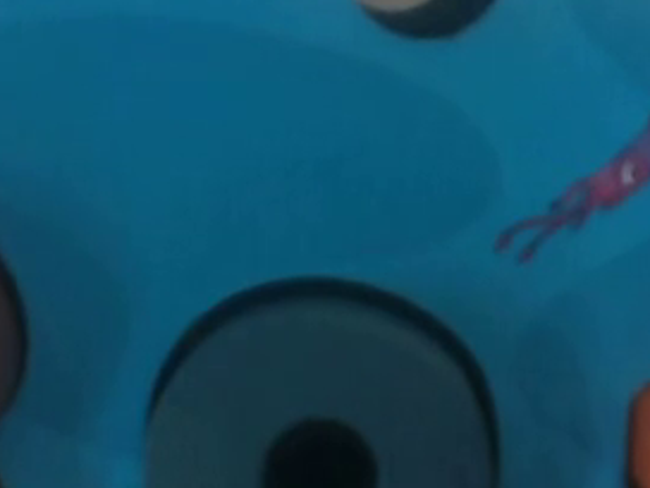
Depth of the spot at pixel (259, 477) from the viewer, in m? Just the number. 0.114
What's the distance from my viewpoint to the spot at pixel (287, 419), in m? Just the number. 0.113
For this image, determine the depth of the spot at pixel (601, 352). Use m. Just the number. 0.117
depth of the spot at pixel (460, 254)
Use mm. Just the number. 117
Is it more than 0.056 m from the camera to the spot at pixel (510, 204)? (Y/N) Y
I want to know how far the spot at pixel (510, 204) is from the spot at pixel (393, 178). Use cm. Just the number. 1.0
